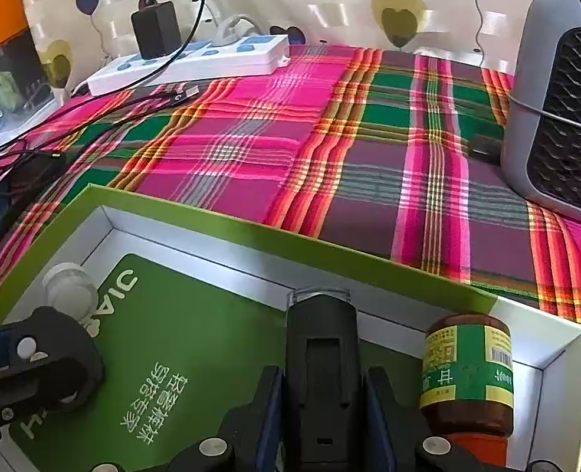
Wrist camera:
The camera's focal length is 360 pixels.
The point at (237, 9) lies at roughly 40cm from the camera.
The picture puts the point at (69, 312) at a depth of 14cm.
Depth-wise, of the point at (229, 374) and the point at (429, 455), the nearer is the point at (429, 455).
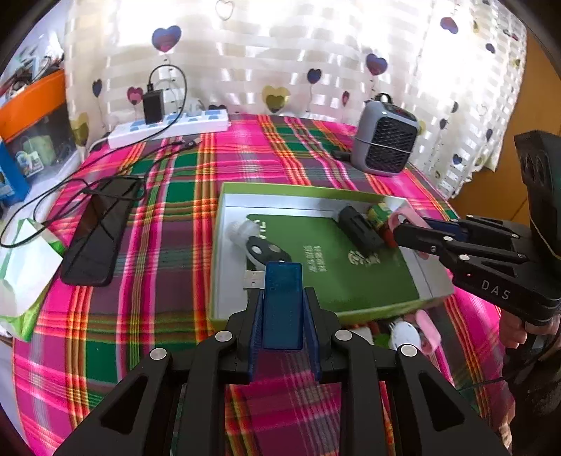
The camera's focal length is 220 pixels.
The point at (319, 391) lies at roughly 14cm from the camera.
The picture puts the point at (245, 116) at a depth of 45cm.
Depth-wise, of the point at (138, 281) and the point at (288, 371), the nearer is the point at (288, 371).
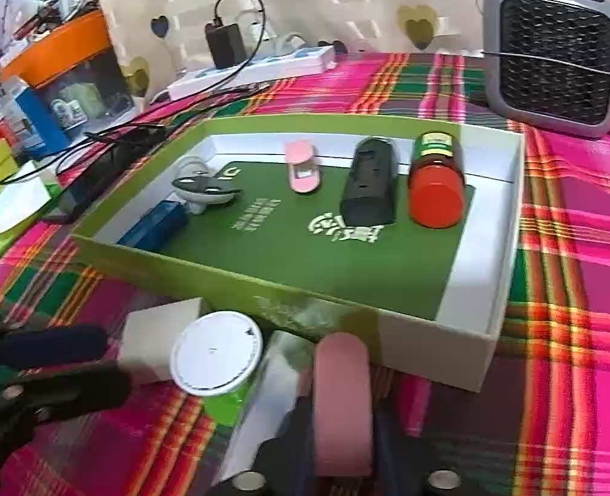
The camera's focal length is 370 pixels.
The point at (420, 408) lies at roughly 12cm from the camera.
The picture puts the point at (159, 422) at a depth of 14cm.
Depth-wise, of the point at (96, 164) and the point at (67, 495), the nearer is the point at (67, 495).
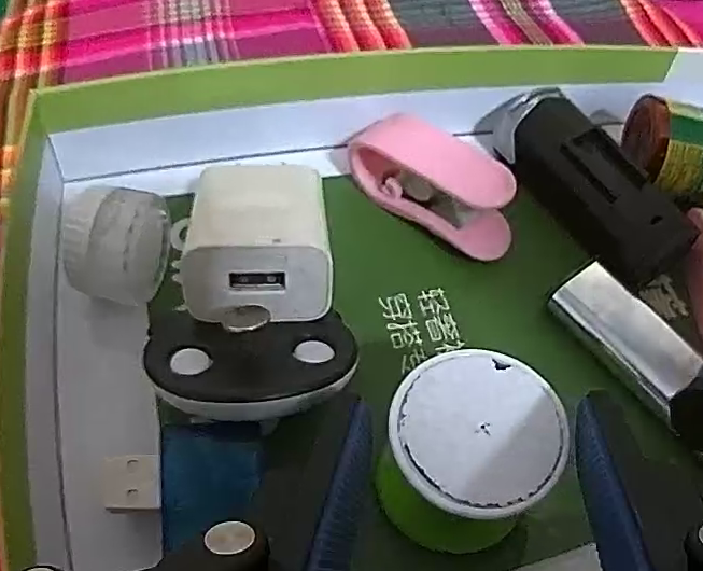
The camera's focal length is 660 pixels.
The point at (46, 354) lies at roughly 15cm from the camera.
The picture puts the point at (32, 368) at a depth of 13cm.
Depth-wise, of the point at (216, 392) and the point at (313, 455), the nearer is the point at (313, 455).
